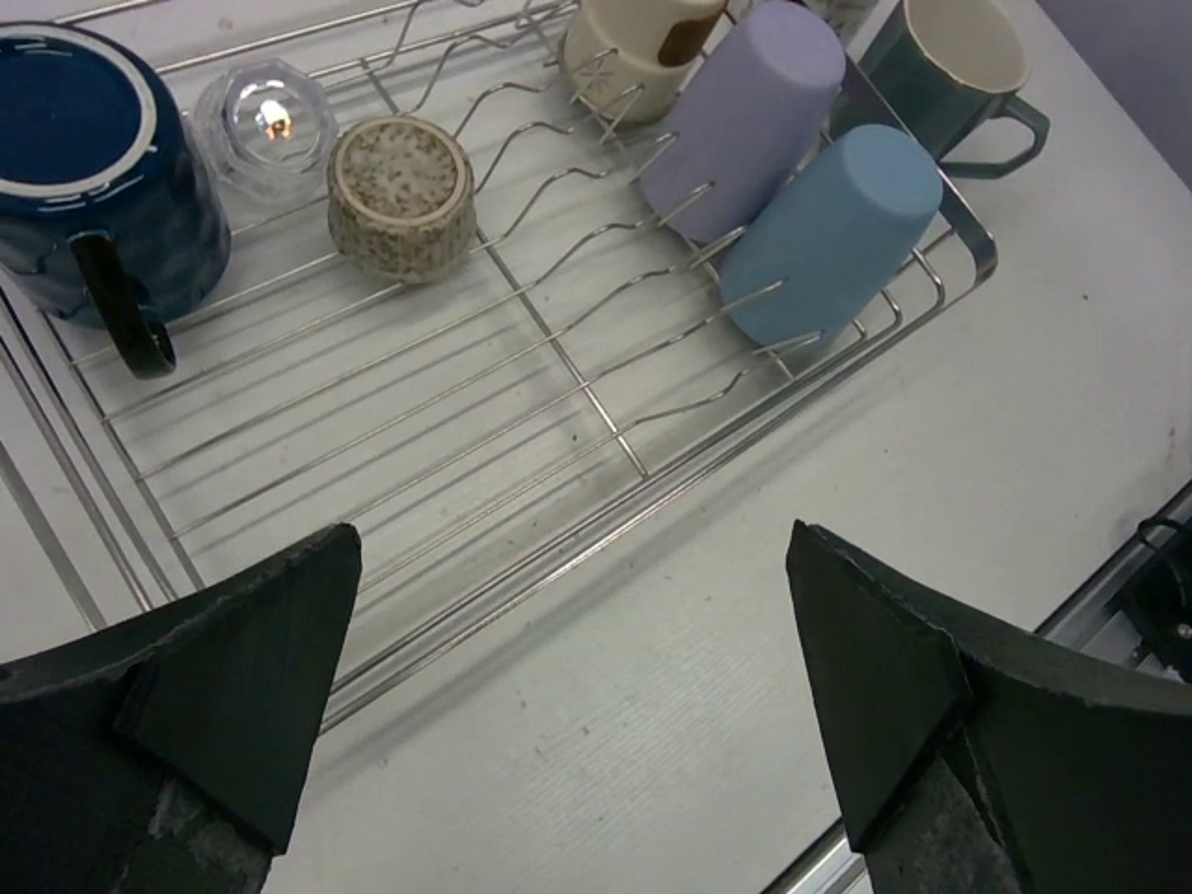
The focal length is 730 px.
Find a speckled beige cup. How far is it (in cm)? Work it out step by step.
Location: (399, 176)
Endpoints: (402, 116), (402, 280)
Size in pixels = 280 - 116 = 164 px
Real size ≈ 7.5 cm
Depth = focal length * real size / size in pixels = 730 * 7.5 / 164 = 33.4 cm
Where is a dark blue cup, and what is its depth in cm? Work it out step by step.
Location: (114, 224)
Endpoints: (115, 45), (115, 343)
Size in pixels = 343 - 45 = 298 px
Real size ≈ 10.8 cm
Depth = focal length * real size / size in pixels = 730 * 10.8 / 298 = 26.5 cm
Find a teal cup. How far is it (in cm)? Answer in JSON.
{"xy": [945, 60], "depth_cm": 42.5}
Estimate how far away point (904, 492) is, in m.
0.433
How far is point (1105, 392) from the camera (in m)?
0.507
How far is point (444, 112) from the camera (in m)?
0.429
